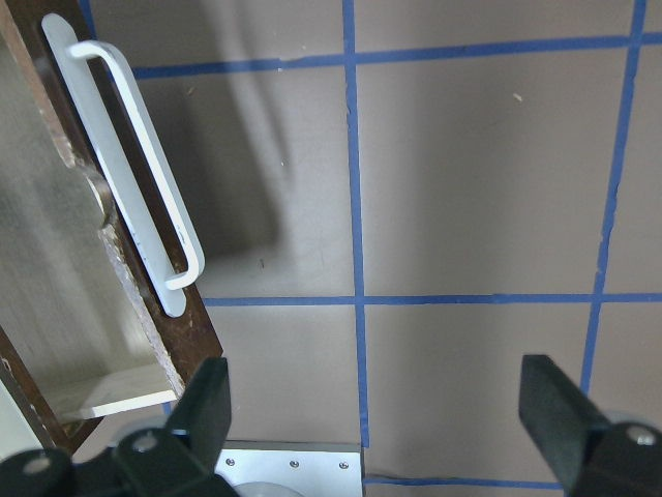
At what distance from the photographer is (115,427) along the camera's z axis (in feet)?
1.976

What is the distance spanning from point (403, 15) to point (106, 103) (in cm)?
25.1

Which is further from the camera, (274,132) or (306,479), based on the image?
(306,479)

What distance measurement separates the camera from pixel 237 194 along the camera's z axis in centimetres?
48.3

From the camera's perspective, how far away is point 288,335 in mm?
534

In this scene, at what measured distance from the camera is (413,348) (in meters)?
0.525

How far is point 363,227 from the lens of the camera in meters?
0.483

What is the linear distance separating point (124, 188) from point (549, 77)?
35.6 centimetres

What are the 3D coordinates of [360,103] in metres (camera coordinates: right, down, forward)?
(0.019, -0.131, 0.441)

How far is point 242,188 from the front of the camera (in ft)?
1.577

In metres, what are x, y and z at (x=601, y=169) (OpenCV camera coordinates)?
(0.240, -0.071, 0.443)

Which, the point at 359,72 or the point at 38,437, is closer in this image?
the point at 38,437

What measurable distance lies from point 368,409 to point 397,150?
29.7 cm

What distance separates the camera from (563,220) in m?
0.462

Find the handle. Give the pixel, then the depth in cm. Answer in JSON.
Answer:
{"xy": [159, 166], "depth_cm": 31.3}

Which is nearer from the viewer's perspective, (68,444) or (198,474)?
(198,474)

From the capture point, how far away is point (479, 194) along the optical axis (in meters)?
0.460

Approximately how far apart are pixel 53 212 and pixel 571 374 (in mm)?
519
